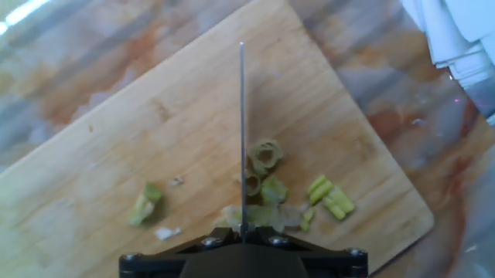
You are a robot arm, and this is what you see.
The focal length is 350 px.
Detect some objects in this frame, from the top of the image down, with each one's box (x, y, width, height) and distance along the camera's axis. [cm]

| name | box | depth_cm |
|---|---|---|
| wooden cutting board | [0, 0, 433, 277] | 27.0 |
| white paper | [421, 0, 62, 64] | 29.9 |
| white paper | [449, 52, 44, 28] | 30.4 |
| green vegetable piece | [248, 139, 36, 37] | 27.6 |
| green vegetable piece | [245, 170, 16, 26] | 27.5 |
| green vegetable piece | [307, 175, 21, 20] | 27.6 |
| green vegetable piece | [261, 175, 27, 30] | 27.6 |
| green vegetable piece | [309, 181, 25, 24] | 27.6 |
| green vegetable piece | [128, 182, 34, 43] | 25.9 |
| green vegetable piece | [329, 186, 25, 27] | 27.7 |
| green vegetable piece | [323, 197, 23, 23] | 27.6 |
| green vegetable piece | [278, 204, 24, 23] | 27.7 |
| green vegetable piece | [246, 205, 31, 21] | 27.6 |
| green vegetable piece | [302, 208, 14, 15] | 27.7 |

